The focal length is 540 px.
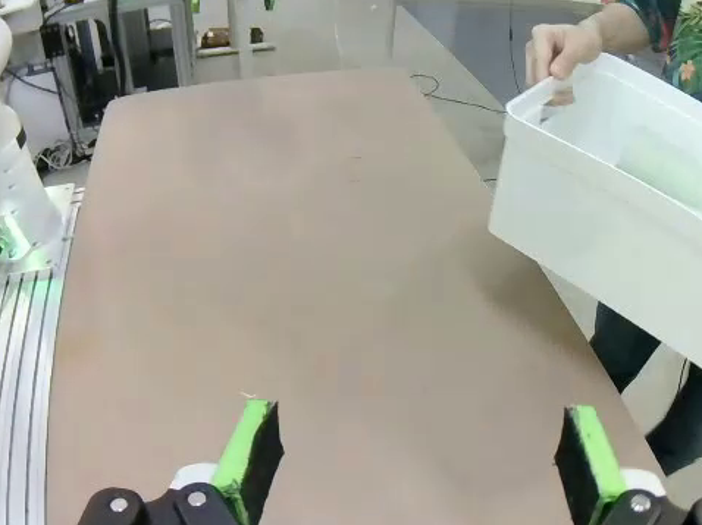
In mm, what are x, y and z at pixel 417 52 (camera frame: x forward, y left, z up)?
(3035, -394, 1267)

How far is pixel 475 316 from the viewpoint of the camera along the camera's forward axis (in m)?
0.555

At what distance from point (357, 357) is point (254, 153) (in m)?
0.424

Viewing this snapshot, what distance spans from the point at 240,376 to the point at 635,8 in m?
0.632

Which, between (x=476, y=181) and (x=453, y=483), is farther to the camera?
(x=476, y=181)

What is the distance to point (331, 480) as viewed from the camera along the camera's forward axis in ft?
1.452

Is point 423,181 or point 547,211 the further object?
point 423,181

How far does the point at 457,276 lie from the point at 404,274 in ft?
0.197

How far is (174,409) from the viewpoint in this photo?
1.668ft

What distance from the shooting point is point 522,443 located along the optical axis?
444 mm

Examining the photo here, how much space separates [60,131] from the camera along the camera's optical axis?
2355 mm

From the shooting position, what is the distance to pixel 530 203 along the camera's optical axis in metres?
0.452

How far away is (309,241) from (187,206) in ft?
0.678

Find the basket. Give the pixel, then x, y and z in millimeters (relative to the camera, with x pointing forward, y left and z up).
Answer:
[664, 228], at (363, -241, 26)

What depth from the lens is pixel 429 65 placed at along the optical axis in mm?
2877

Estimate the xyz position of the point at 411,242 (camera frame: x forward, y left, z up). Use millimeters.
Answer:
(643, -73, 24)

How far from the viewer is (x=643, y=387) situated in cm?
137.1
